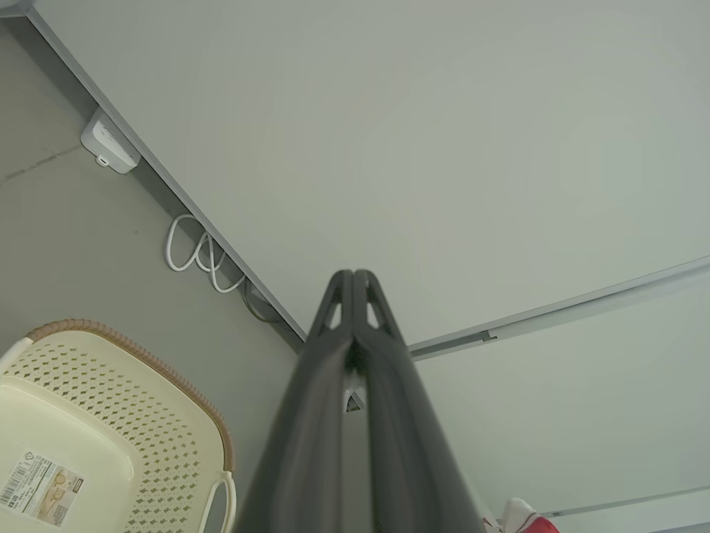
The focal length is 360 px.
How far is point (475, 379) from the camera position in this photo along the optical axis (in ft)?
3.215

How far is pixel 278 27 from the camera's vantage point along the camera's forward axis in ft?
1.670

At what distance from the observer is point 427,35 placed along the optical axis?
19.85 inches

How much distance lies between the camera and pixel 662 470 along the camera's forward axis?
119.9cm

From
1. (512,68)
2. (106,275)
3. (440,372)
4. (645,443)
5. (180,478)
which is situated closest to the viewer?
(180,478)

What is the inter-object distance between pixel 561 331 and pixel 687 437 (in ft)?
2.307

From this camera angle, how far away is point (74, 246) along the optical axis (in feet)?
1.779

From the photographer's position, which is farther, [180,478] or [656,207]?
[656,207]

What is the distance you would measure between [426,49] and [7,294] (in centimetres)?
65.4

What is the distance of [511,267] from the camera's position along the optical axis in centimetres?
74.8

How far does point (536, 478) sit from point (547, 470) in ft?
0.217

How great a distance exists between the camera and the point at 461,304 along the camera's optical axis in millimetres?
822

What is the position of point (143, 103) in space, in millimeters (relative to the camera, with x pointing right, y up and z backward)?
(-353, 271, -587)

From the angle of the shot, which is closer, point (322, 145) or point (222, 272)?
point (322, 145)

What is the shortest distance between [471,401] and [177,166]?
37.52 inches

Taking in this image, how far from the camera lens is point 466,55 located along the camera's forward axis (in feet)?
1.693

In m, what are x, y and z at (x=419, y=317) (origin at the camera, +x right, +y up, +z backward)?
(0.153, -0.121, -0.855)

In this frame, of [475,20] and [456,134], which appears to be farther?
[456,134]

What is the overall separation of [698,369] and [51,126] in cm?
150.3

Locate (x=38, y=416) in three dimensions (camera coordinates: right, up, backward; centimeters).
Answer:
(-37.6, -17.8, -42.2)

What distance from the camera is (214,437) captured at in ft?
1.572

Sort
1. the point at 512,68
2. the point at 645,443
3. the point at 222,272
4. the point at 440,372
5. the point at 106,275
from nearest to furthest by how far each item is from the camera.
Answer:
1. the point at 512,68
2. the point at 106,275
3. the point at 222,272
4. the point at 440,372
5. the point at 645,443

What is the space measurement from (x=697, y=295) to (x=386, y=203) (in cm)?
71.9
